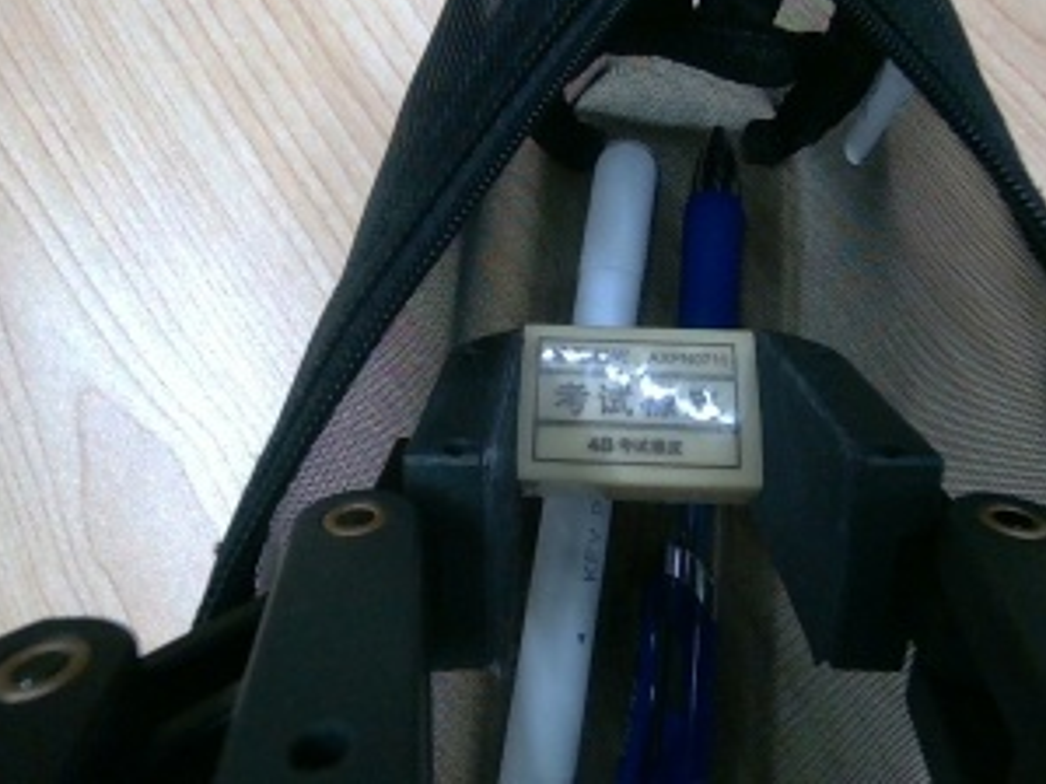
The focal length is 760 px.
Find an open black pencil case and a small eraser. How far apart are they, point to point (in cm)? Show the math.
Open black pencil case: pixel (400, 260), depth ≈ 8.2 cm
Small eraser: pixel (638, 411), depth ≈ 9.6 cm
Offset across the image ≈ 3.2 cm
Depth offset = 9.6 - 8.2 = 1.4 cm
Straight-line distance = sqrt(offset across the image^2 + depth offset^2) = sqrt(3.2^2 + 1.4^2) = 3.5 cm
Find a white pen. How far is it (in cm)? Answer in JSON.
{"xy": [610, 243], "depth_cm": 14.8}
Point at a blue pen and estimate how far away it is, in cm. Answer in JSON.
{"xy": [708, 260], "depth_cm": 14.9}
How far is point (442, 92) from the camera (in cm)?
9.4
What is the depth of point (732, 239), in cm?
15.1
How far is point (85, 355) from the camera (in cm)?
15.5
